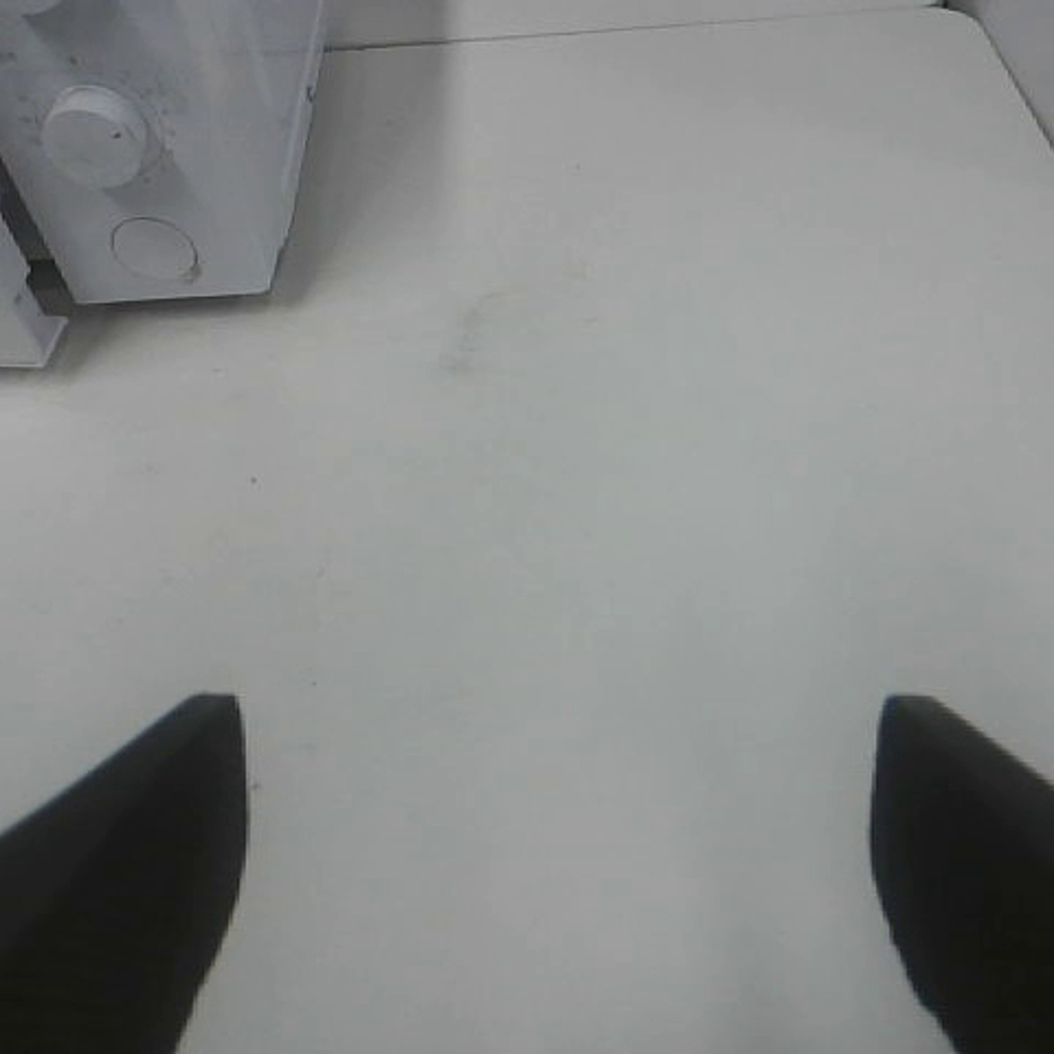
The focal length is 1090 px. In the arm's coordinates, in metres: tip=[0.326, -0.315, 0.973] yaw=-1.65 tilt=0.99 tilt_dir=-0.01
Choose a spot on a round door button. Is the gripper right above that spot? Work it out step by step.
Round door button: at (95, 137)
Where the gripper would land: below the image
Error right in the image ≈ -0.193 m
Error up in the image ≈ 0.321 m
Image right, in the arm's axes = (cos(yaw), sin(yaw)) = (cos(-1.65), sin(-1.65)) = (-0.079, -0.997)
Image up, in the arm's axes = (-sin(yaw), cos(yaw)) = (0.997, -0.079)
Move = error right · image right + error up · image up = -0.193 · (-0.079, -0.997) + 0.321 · (0.997, -0.079) = (0.335, 0.167) m
New position = tip + move = (0.326, -0.315) + (0.335, 0.167) = (0.661, -0.148) m
Length of the move = √(0.335² + 0.167²) = 0.374 m
Lined up (within 0.02 m)? 0.374 ≥ 0.02, so no
